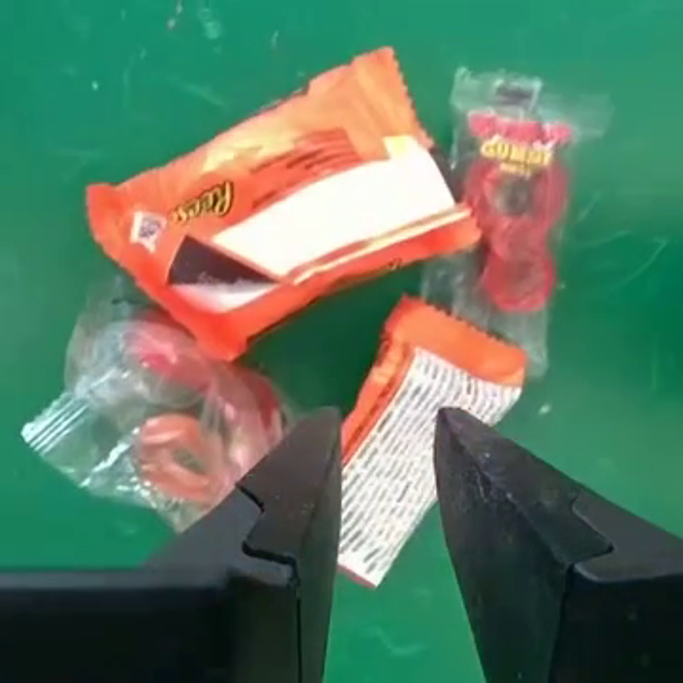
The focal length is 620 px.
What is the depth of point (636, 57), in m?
0.16
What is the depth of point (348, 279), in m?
0.15
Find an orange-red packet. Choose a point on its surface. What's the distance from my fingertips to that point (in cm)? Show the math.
Where the fingertips would meet: pixel (402, 442), depth ≈ 10.9 cm
Orange-red packet: pixel (306, 202), depth ≈ 14.7 cm
Ahead = object depth − fingertip depth = 14.7 − 10.9 = 3.8 cm
Right of the fingertips ≈ -1.9 cm
Down from the fingertips ≈ -5.1 cm
Distance = √(ahead² + right² + down²) = √(3.8² + (-1.9)² + (-5.1)²) = 6.6 cm
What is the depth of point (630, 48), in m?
0.16
